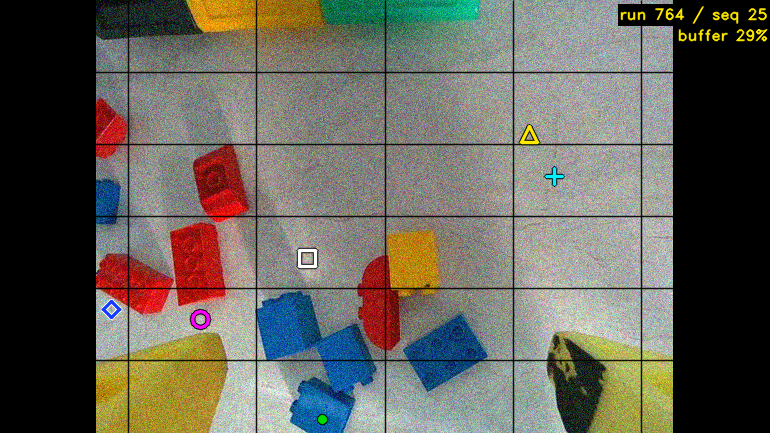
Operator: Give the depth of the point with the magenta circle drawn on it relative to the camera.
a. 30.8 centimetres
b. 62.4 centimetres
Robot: a
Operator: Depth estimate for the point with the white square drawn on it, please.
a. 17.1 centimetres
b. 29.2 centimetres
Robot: b
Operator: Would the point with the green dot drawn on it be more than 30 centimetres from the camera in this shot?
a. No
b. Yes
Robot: a
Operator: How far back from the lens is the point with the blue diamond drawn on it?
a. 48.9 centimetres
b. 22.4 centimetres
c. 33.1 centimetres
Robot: c
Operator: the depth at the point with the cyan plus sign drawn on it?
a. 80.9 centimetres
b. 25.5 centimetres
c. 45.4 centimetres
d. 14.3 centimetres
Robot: b
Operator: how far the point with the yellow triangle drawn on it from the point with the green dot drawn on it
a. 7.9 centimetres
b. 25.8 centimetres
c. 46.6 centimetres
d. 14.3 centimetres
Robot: b
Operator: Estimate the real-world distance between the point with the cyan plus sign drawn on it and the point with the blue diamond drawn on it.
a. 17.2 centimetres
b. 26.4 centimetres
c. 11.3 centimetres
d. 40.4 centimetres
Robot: d
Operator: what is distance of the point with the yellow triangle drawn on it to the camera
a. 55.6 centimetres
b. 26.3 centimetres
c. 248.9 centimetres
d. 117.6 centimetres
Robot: b
